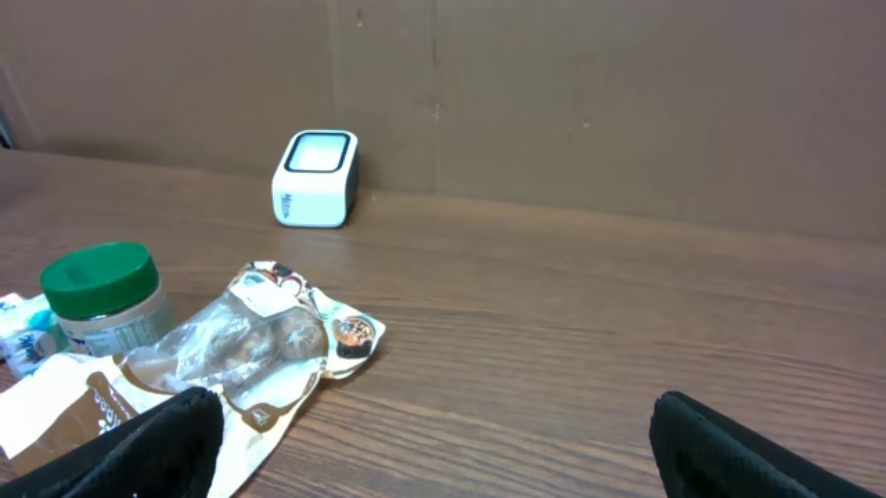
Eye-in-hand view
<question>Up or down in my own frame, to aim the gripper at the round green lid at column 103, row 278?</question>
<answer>down</answer>
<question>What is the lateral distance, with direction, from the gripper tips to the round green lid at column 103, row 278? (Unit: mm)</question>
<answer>227 mm left</answer>
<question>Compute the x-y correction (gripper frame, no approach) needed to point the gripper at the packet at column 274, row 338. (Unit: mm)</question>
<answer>120 mm left, 123 mm down</answer>
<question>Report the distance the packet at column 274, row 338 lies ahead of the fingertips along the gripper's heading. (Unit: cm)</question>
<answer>19.4 cm</answer>
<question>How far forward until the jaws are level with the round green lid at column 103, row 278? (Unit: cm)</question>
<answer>19.0 cm</answer>
